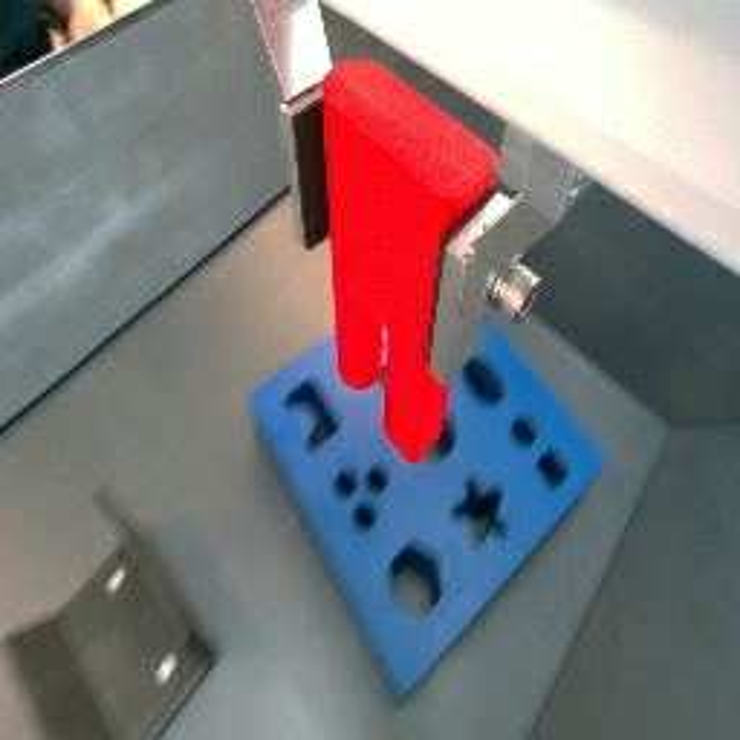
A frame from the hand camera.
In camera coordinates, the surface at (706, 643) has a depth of 308 mm.
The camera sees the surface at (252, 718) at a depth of 350 mm.
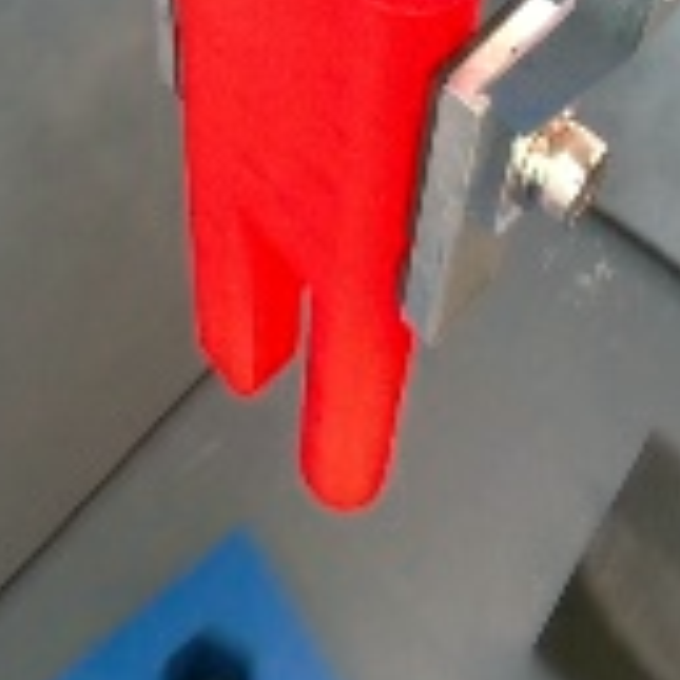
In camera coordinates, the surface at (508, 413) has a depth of 490 mm.
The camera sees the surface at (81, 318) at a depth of 427 mm.
